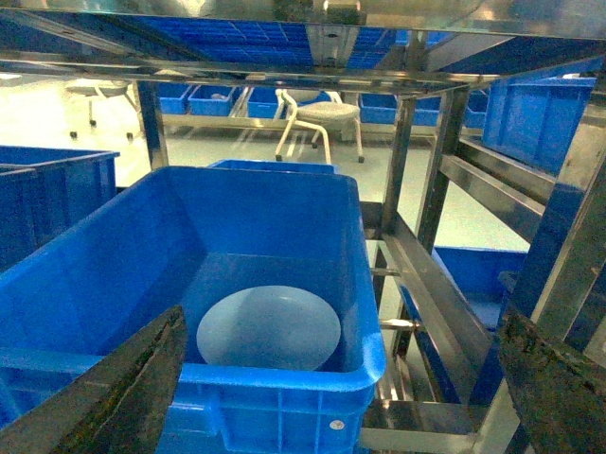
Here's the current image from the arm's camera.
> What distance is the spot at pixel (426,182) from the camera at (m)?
roughly 1.009 metres
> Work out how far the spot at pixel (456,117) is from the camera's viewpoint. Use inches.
roughly 36.3 inches
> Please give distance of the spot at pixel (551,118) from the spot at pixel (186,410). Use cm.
roughly 77.1 centimetres
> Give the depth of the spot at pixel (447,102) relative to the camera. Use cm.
roughly 90.5 centimetres
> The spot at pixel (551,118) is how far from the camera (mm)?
roughly 696 millimetres
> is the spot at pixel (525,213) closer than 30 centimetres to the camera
no
